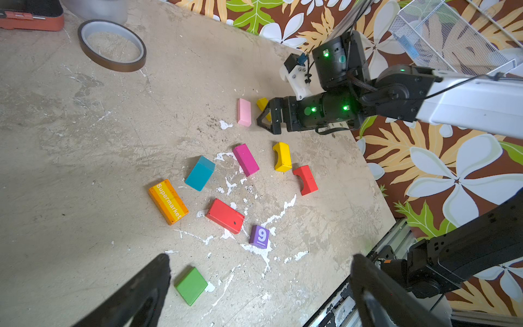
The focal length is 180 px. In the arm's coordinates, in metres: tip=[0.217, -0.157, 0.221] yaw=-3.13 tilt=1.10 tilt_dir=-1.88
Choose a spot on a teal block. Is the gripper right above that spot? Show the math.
Teal block: pixel (200, 174)
Spot straight below the gripper: (176, 276)
Gap right in the picture ≈ 0.005 m
Gap up in the picture ≈ 0.135 m
Picture right, in the arm's axes = (cos(yaw), sin(yaw)) = (cos(-3.13), sin(-3.13)) = (-1.000, -0.012)
Picture up, in the arm's axes = (-sin(yaw), cos(yaw)) = (0.012, -1.000)
Move = gap right × picture right + gap up × picture up = 0.005 × (-1.000, -0.012) + 0.135 × (0.012, -1.000) = (-0.003, -0.135) m
New position = tip + move = (0.217, -0.157) + (-0.003, -0.135) = (0.214, -0.292) m
Length of the move = √((-0.003)² + (-0.135)²) = 0.135 m
Lined up (within 0.02 m)? 0.135 ≥ 0.02, so no
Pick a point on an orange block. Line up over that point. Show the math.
Orange block: pixel (169, 203)
Spot straight below the gripper: (176, 276)
Gap right in the picture ≈ -0.030 m
Gap up in the picture ≈ 0.083 m
Picture right, in the arm's axes = (cos(yaw), sin(yaw)) = (cos(-3.13), sin(-3.13)) = (-1.000, -0.012)
Picture up, in the arm's axes = (-sin(yaw), cos(yaw)) = (0.012, -1.000)
Move = gap right × picture right + gap up × picture up = -0.030 × (-1.000, -0.012) + 0.083 × (0.012, -1.000) = (0.031, -0.083) m
New position = tip + move = (0.217, -0.157) + (0.031, -0.083) = (0.248, -0.240) m
Length of the move = √(0.031² + (-0.083)²) = 0.089 m
Lined up already (within 0.02 m)? 0.089 ≥ 0.02, so no
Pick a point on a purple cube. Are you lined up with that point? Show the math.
Purple cube: pixel (258, 241)
Spot straight below the gripper: (176, 276)
Gap right in the picture ≈ 0.123 m
Gap up in the picture ≈ 0.049 m
Picture right, in the arm's axes = (cos(yaw), sin(yaw)) = (cos(-3.13), sin(-3.13)) = (-1.000, -0.012)
Picture up, in the arm's axes = (-sin(yaw), cos(yaw)) = (0.012, -1.000)
Move = gap right × picture right + gap up × picture up = 0.123 × (-1.000, -0.012) + 0.049 × (0.012, -1.000) = (-0.122, -0.050) m
New position = tip + move = (0.217, -0.157) + (-0.122, -0.050) = (0.095, -0.207) m
Length of the move = √((-0.122)² + (-0.050)²) = 0.132 m
Lined up (within 0.02 m)? 0.132 ≥ 0.02, so no
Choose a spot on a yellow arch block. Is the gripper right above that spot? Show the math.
Yellow arch block: pixel (284, 165)
Spot straight below the gripper: (176, 276)
Gap right in the picture ≈ 0.175 m
Gap up in the picture ≈ 0.196 m
Picture right, in the arm's axes = (cos(yaw), sin(yaw)) = (cos(-3.13), sin(-3.13)) = (-1.000, -0.012)
Picture up, in the arm's axes = (-sin(yaw), cos(yaw)) = (0.012, -1.000)
Move = gap right × picture right + gap up × picture up = 0.175 × (-1.000, -0.012) + 0.196 × (0.012, -1.000) = (-0.173, -0.198) m
New position = tip + move = (0.217, -0.157) + (-0.173, -0.198) = (0.044, -0.355) m
Length of the move = √((-0.173)² + (-0.198)²) = 0.263 m
Lined up (within 0.02 m)? 0.263 ≥ 0.02, so no
